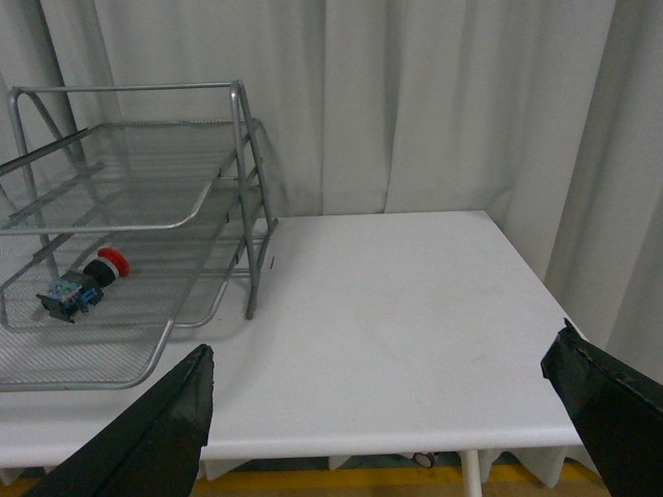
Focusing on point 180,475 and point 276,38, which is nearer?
point 180,475

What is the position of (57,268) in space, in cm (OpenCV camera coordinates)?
(-38.8, 2.1, 57.8)

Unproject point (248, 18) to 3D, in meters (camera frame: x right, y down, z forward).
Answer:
(-0.121, -0.341, 0.592)

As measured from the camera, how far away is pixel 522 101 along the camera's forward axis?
0.666 metres

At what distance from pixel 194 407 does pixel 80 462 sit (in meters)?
0.025

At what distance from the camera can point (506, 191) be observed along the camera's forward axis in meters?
0.748

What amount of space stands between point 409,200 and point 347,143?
0.519 feet

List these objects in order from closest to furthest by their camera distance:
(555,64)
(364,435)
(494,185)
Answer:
(364,435)
(555,64)
(494,185)

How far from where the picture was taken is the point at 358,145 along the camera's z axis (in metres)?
0.694

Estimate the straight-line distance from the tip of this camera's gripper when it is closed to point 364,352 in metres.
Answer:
0.380

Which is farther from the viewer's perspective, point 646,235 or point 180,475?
point 646,235

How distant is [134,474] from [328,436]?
337 mm

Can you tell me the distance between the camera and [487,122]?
67.3cm

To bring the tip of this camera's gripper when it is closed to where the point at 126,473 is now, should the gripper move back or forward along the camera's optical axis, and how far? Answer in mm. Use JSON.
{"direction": "back", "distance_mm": 35}

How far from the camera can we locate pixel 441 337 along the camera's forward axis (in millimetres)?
487

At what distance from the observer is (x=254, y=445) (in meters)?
0.370

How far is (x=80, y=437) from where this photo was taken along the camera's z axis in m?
0.382

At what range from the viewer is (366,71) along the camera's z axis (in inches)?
24.88

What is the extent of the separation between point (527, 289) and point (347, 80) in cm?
40.7

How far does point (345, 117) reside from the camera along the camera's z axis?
0.666m

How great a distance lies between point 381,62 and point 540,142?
28.6 centimetres

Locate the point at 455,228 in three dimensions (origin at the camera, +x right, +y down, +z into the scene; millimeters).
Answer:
(213, -44, 712)

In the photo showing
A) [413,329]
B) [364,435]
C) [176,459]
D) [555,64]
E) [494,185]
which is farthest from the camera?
[494,185]

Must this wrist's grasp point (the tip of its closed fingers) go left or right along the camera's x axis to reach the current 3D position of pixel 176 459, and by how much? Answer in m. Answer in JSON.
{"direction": "left", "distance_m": 0.038}

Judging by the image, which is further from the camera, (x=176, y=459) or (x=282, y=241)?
(x=282, y=241)

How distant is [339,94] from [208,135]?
22.1cm

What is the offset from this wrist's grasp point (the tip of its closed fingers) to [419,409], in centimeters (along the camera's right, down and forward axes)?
(7.6, 12.8, 29.7)
